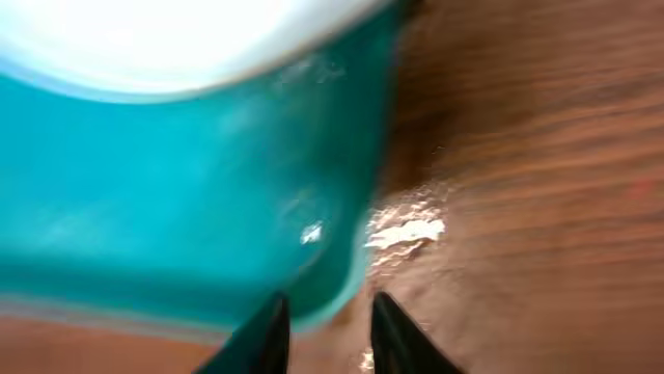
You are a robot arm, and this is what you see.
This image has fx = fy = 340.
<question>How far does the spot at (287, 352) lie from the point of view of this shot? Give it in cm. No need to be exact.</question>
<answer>Roughly 9 cm</answer>
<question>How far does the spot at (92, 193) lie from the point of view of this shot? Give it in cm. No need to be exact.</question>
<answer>Roughly 13 cm</answer>
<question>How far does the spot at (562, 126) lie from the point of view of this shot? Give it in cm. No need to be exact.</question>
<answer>Roughly 10 cm</answer>
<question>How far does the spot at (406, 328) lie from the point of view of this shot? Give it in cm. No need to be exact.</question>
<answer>Roughly 7 cm</answer>
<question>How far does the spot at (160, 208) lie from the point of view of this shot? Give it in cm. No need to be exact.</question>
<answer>Roughly 13 cm</answer>
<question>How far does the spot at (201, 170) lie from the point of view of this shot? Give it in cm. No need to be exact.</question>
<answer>Roughly 12 cm</answer>
